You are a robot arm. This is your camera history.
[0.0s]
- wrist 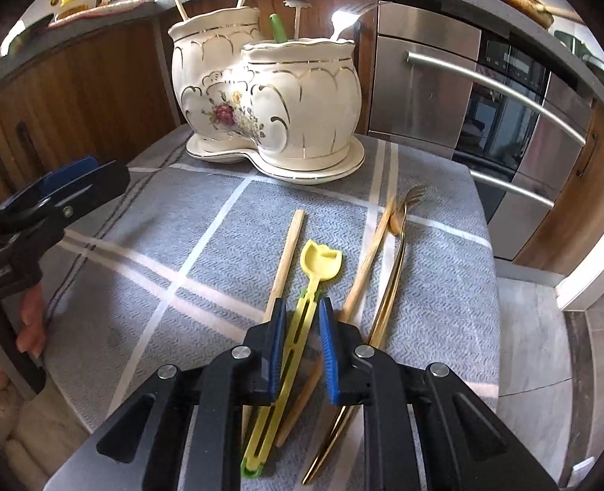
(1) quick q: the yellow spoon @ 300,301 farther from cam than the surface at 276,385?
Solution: yes
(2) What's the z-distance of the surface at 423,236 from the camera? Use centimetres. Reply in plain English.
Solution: Estimated at 16.1 cm.
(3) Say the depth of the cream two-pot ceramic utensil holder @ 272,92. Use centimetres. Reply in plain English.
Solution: Its depth is about 12.8 cm.
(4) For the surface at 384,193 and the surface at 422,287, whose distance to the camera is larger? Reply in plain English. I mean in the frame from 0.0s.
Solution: Farther: the surface at 384,193
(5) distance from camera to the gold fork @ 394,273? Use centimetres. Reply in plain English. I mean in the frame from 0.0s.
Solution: It's about 13.9 cm away.
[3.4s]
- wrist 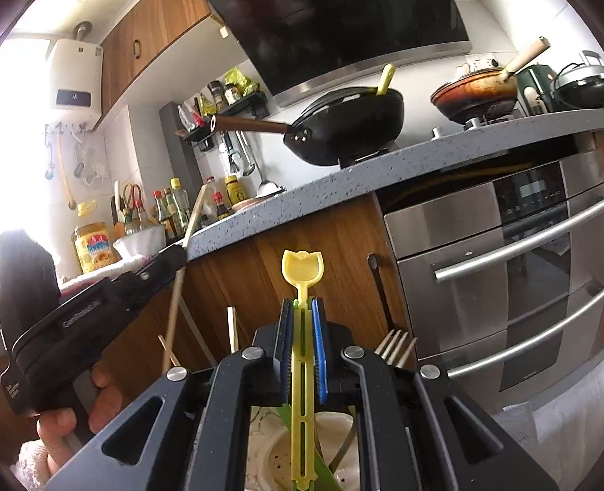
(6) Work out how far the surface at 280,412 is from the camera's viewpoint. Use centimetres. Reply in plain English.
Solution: It's roughly 14.2 cm from the lens.
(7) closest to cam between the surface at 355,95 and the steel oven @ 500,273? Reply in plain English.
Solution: It's the steel oven @ 500,273.
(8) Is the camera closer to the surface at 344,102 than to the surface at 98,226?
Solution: yes
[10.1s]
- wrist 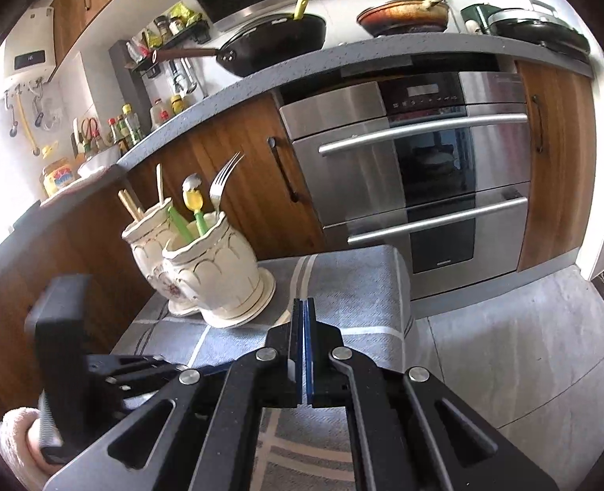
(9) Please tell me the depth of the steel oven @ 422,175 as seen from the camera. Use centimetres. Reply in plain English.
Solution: Maybe 46.9 cm.
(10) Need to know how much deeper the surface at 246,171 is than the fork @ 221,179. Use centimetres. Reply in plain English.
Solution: by 27.3 cm
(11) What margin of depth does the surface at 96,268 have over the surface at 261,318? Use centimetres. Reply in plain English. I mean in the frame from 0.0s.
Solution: Roughly 2.3 cm farther from the camera.
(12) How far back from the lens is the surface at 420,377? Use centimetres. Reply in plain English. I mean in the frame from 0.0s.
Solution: Close to 6.6 cm.
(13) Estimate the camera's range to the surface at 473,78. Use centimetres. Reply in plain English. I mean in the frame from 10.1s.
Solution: Looks like 32.0 cm.
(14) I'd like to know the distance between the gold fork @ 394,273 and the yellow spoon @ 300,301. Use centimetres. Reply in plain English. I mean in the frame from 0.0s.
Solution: Straight line: 5.9 cm.
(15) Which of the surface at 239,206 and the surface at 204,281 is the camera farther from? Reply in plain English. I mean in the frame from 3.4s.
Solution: The surface at 239,206 is the more distant one.
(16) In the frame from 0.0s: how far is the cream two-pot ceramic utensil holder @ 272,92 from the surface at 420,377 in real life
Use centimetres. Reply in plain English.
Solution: 16.3 cm or so.
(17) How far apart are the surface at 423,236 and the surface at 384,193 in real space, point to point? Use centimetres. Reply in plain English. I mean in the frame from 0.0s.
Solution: They're about 5.2 cm apart.
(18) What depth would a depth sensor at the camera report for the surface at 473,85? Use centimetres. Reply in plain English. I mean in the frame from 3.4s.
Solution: About 39.7 cm from the camera.
